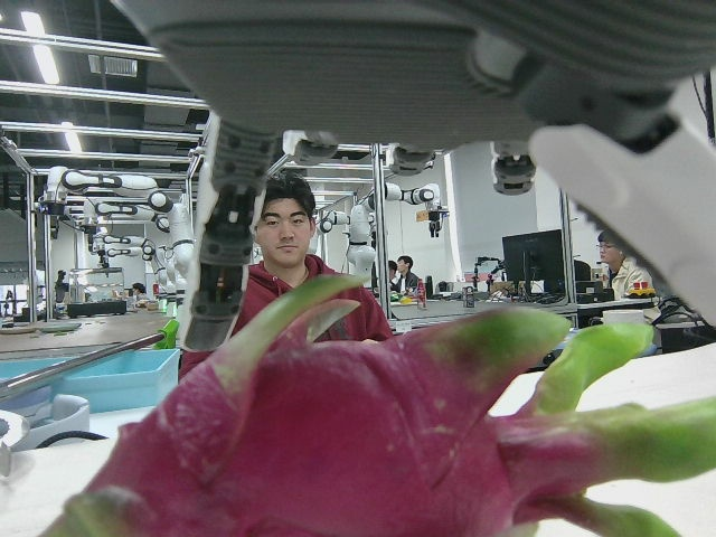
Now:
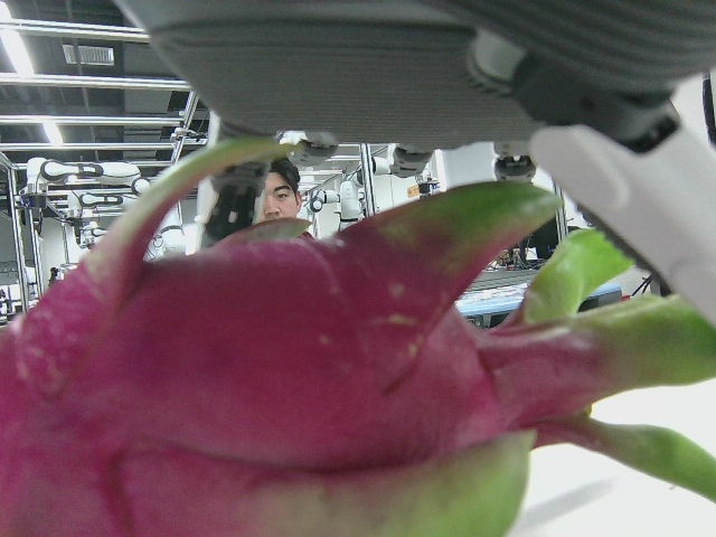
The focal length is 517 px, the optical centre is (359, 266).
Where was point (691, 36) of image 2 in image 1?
on the gripper
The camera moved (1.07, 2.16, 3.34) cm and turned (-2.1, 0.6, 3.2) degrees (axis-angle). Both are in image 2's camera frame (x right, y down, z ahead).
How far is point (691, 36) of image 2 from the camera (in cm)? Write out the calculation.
Same point in image 1: it moves with the camera, so can't triangulate
Depth by eye ≈ 6.5 cm
